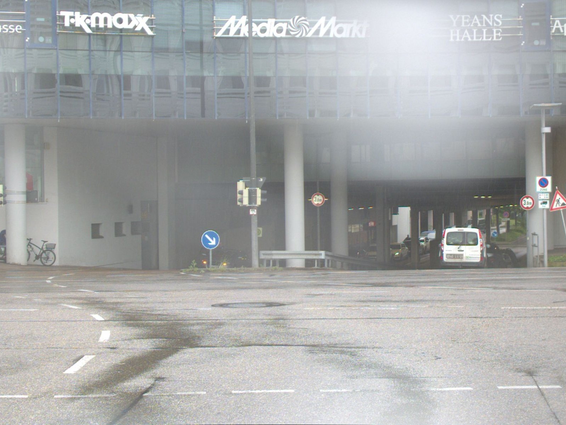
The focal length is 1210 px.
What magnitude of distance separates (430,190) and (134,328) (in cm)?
5309

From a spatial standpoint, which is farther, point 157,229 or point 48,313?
point 157,229

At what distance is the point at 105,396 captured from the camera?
9.62m

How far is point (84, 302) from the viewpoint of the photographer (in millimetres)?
21335

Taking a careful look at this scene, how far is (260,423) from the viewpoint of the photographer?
26.9ft

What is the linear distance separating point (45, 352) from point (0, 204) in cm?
3704

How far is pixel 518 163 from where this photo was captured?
56130 millimetres

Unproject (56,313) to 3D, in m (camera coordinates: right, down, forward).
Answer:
(-3.56, 1.58, 19.01)

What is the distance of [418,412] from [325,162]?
165 feet

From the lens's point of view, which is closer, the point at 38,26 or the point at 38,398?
the point at 38,398

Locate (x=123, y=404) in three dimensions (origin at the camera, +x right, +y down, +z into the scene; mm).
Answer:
(-1212, 1448, 9204)

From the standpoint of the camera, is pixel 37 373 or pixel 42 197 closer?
pixel 37 373

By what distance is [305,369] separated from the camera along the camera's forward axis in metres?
11.3

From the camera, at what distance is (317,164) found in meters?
58.9

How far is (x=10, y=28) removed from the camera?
4355 centimetres

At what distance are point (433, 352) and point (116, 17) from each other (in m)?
34.4

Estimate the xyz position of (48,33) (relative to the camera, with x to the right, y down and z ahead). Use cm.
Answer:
(-858, -652, 4431)

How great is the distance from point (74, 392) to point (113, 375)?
1063mm

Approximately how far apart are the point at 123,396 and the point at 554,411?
11.1 ft

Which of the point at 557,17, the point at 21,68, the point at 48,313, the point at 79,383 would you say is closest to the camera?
the point at 79,383

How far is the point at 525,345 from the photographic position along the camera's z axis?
13.1 metres

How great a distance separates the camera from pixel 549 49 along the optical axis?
47459mm

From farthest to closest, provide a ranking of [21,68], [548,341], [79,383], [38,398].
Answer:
1. [21,68]
2. [548,341]
3. [79,383]
4. [38,398]
